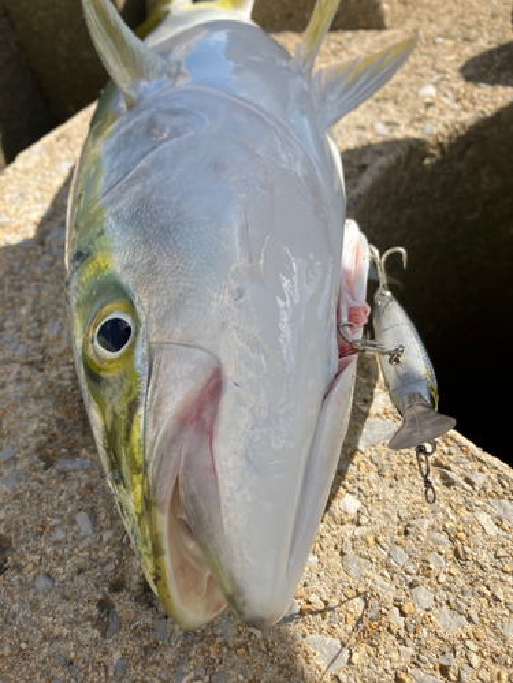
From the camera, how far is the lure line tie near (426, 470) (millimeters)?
Approx. 410 mm
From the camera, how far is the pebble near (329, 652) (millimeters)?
Approx. 370 mm
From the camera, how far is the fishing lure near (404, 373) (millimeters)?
Approx. 372 mm
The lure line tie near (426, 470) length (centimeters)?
Approx. 2.8 cm
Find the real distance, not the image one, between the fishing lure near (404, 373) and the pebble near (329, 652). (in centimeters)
Approx. 11.8 cm
